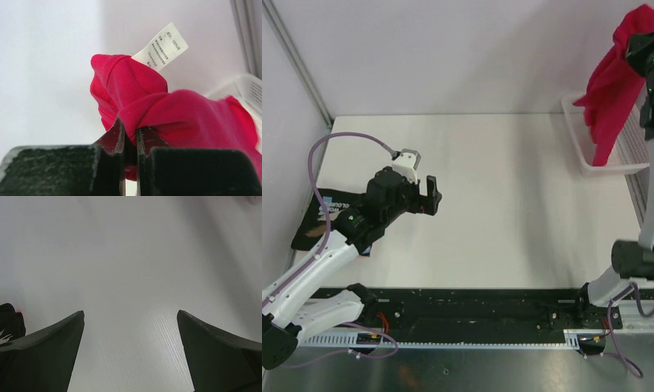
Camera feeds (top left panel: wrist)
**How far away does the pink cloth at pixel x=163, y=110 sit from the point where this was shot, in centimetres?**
roughly 12.6 centimetres

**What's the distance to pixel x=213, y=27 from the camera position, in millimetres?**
roughly 511 millimetres

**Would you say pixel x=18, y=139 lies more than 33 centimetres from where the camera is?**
yes

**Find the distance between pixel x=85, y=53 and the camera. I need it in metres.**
roughly 0.486 metres

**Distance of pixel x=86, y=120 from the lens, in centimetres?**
roughly 66.0 centimetres

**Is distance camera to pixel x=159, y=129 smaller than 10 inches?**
yes

